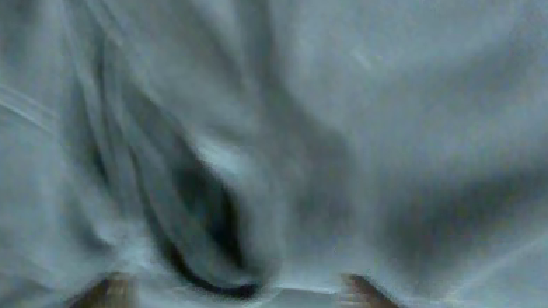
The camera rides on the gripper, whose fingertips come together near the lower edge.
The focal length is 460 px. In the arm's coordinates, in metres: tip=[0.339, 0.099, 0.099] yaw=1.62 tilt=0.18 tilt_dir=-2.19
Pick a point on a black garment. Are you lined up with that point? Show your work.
Black garment: pixel (234, 93)
Spot straight below the gripper: (272, 127)
Gap right in the picture ≈ -0.016 m
Gap up in the picture ≈ 0.014 m
Picture right, in the arm's axes = (cos(yaw), sin(yaw)) = (cos(1.62), sin(1.62)) = (-0.049, 0.999)
Picture up, in the arm's axes = (-sin(yaw), cos(yaw)) = (-0.999, -0.049)
Move = gap right · picture right + gap up · picture up = -0.016 · (-0.049, 0.999) + 0.014 · (-0.999, -0.049) = (-0.013, -0.017) m
Target = tip + move = (0.339, 0.099) + (-0.013, -0.017) = (0.326, 0.082) m
Length of the move = √((-0.013)² + (-0.017)²) = 0.021 m
Lined up (within 0.02 m)? 0.021 ≥ 0.02, so no
